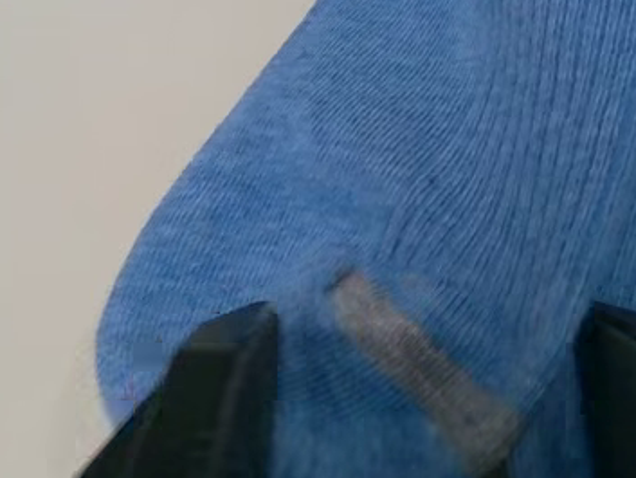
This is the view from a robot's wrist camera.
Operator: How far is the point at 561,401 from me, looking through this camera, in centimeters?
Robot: The point at 561,401 sits about 8.7cm away.
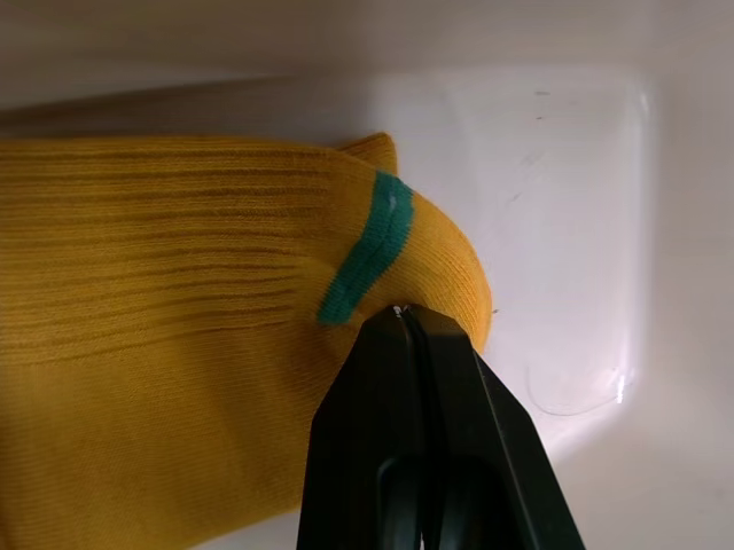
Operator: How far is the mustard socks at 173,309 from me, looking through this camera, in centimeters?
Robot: The mustard socks at 173,309 sits about 8.7cm away.
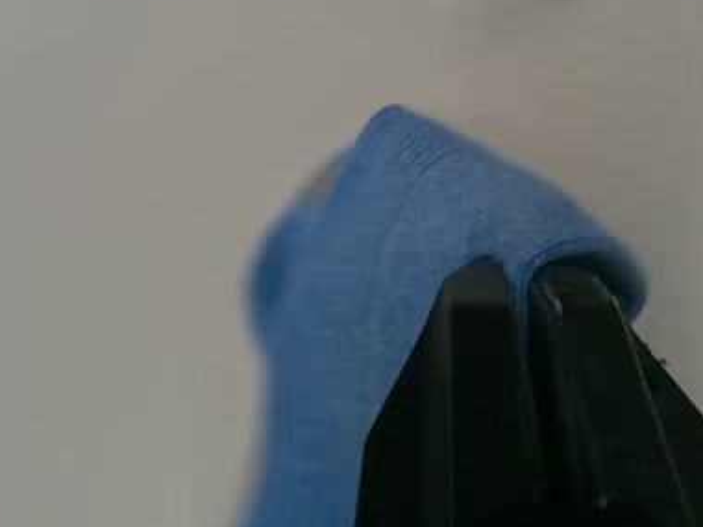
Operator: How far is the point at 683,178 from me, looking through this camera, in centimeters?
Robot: The point at 683,178 sits about 14.8cm away.
